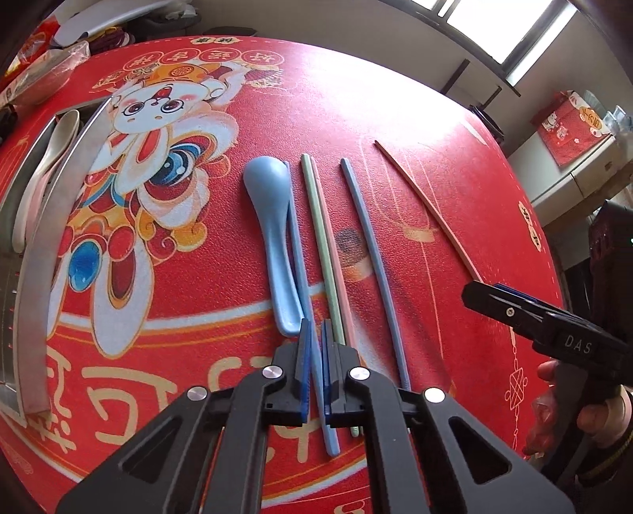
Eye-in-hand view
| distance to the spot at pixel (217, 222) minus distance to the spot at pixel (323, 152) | -5.8 cm |
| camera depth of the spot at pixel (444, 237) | 22.4 cm |
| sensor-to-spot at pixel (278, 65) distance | 28.1 cm |
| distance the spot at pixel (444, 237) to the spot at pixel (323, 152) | 14.8 cm |
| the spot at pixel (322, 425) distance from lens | 12.8 cm |
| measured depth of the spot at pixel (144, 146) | 16.6 cm |
